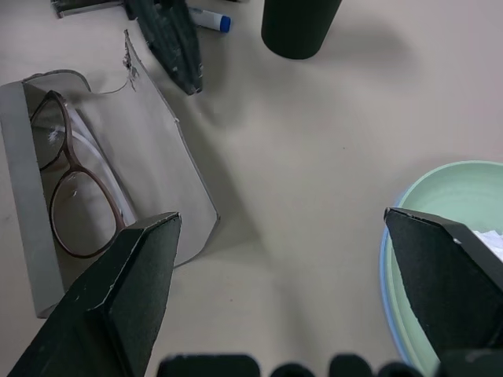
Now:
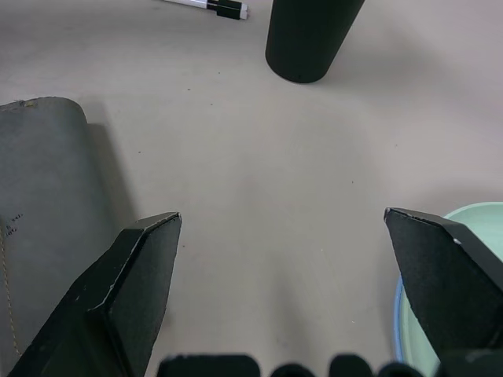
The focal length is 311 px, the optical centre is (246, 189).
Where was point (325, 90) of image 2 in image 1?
[318, 66]
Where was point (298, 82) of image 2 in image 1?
[293, 59]
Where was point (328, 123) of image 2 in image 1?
[322, 98]
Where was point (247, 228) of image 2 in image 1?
[246, 193]
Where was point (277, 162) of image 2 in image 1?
[274, 134]
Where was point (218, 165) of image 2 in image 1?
[218, 136]
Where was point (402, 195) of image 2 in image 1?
[391, 164]
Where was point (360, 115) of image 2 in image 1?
[352, 90]
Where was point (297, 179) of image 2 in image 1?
[292, 149]
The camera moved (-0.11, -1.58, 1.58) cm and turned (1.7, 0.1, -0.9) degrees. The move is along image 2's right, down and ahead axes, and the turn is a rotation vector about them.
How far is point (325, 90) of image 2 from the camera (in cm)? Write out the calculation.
Match in image 1: (318, 66)
Lens distortion: small
Without the rotation = (318, 66) rotated by (-1.7, -0.1, 0.9) degrees = (318, 78)
Parallax in y = 78 − 90 = -12 px
Pixels from centre = 78 − 189 = -111 px
Depth = (focal length × move down − pixels from centre × move ahead) ÷ parallax = (311 × (-1.58) − (-111) × 1.58) ÷ (-12) = (-491.38 − (-175.38)) ÷ (-12) = -316 ÷ (-12) = 26.3 cm
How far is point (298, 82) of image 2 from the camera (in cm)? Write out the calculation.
Match in image 1: (293, 59)
Lens distortion: small
Without the rotation = (293, 59) rotated by (-1.7, -0.1, 0.9) degrees = (294, 70)
Parallax in y = 70 − 82 = -12 px
Pixels from centre = 70 − 189 = -119 px
Depth = (focal length × move down − pixels from centre × move ahead) ÷ parallax = (311 × (-1.58) − (-119) × 1.58) ÷ (-12) = (-491.38 − (-188.02)) ÷ (-12) = -303.36 ÷ (-12) = 25.3 cm
